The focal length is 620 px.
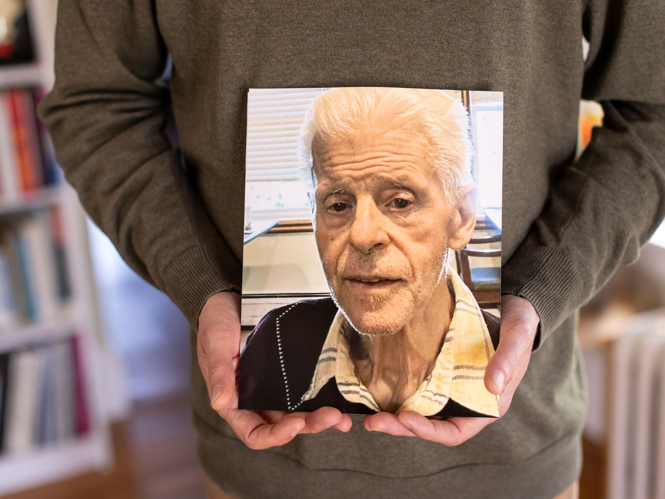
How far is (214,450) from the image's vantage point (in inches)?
33.3

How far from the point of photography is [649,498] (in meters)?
1.54

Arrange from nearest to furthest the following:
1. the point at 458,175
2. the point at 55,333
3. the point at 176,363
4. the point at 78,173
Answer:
the point at 458,175 → the point at 78,173 → the point at 55,333 → the point at 176,363

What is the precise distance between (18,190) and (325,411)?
1.54 m

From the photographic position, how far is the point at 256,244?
2.28ft

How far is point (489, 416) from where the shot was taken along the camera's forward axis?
65 centimetres

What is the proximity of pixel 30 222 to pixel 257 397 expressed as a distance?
1.47m

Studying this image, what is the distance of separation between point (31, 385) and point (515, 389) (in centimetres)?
172

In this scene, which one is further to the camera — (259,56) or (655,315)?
(655,315)

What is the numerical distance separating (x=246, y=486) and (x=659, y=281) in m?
1.32

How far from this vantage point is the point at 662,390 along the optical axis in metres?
1.43

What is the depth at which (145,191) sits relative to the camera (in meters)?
0.81

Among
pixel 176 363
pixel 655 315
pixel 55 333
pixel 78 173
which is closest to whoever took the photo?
pixel 78 173

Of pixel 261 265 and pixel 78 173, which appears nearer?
pixel 261 265

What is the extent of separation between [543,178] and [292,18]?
361 millimetres

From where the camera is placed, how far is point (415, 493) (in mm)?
771

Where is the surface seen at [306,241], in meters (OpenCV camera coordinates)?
(-0.03, -0.01, 0.68)

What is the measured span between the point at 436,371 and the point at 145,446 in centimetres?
177

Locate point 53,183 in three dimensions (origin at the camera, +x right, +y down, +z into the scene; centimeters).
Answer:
(-84, -20, 187)

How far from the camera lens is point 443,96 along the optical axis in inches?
26.2

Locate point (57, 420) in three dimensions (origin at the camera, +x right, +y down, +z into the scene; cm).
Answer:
(-89, 55, 201)

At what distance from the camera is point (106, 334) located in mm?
2305

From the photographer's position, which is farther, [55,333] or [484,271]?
[55,333]
